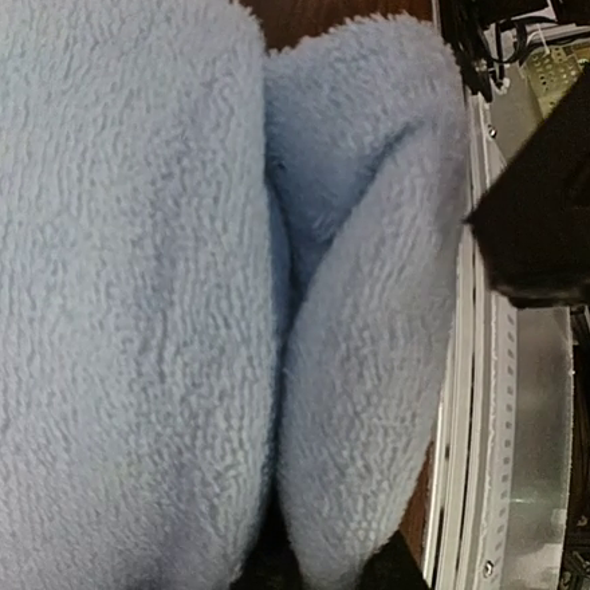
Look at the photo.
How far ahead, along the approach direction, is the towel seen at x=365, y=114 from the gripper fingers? 1.4 cm.
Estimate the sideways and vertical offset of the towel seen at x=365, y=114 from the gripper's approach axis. Right: 0.6 cm, up: 8.2 cm.
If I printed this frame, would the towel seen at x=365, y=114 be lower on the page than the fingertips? No.
